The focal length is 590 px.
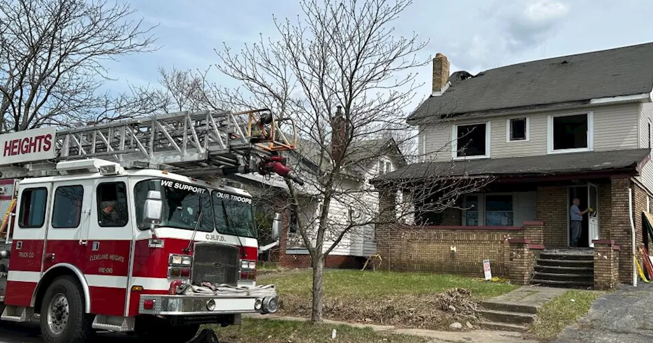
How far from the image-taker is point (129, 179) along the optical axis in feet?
25.1

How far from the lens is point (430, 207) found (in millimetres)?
10045

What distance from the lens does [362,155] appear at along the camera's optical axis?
990cm

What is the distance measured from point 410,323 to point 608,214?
935cm

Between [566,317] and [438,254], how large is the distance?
6914 mm

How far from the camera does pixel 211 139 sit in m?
8.09

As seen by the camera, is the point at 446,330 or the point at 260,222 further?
the point at 260,222

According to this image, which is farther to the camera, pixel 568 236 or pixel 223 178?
pixel 568 236

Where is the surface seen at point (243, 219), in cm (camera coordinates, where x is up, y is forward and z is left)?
(-72, 878, 125)

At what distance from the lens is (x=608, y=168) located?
15323 millimetres

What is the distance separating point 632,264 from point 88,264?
13.7 meters

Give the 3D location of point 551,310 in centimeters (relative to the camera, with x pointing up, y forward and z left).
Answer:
(-251, 1058, -405)

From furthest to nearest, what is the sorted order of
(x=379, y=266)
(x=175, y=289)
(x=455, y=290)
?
(x=379, y=266) > (x=455, y=290) > (x=175, y=289)

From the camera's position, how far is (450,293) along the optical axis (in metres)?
11.3

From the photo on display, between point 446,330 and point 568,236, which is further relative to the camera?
point 568,236

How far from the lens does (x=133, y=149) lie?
341 inches

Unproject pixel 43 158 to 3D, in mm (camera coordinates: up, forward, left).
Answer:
(213, 9296, 4521)

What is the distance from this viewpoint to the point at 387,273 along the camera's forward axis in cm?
1696

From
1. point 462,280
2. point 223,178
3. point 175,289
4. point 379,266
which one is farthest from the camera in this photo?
point 379,266

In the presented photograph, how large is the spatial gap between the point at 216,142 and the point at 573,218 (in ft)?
41.2

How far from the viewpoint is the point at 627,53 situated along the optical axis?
2117 cm

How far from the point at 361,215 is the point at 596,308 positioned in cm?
504

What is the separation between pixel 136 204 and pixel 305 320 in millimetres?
4040
